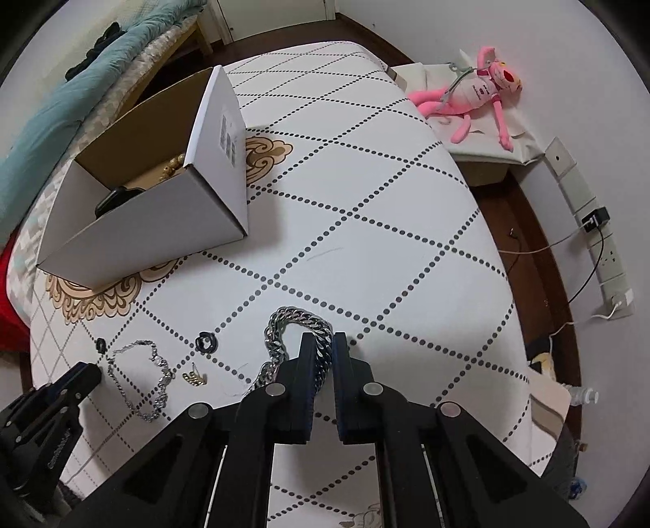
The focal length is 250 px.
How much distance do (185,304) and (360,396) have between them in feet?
0.411

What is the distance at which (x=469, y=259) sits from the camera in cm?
13.3

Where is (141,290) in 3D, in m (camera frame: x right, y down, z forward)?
(-0.137, 0.011, 0.152)

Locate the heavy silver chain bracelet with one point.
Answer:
[323,340]

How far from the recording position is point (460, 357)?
0.118m

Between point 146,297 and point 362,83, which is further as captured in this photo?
point 362,83

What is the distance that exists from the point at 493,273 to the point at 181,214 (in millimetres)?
181

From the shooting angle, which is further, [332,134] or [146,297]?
[332,134]

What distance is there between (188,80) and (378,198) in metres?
0.171

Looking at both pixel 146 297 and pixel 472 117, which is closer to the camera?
pixel 146 297

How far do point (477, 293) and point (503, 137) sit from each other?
0.573 m

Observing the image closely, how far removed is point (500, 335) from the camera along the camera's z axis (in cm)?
11.7

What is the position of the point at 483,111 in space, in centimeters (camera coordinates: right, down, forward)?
(43.6, -44.8, 46.8)

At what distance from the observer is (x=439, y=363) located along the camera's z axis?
119 mm

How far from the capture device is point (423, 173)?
15.3 cm

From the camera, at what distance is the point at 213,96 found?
4.30 inches

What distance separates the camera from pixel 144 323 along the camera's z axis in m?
0.144

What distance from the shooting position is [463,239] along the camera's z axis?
0.448 feet
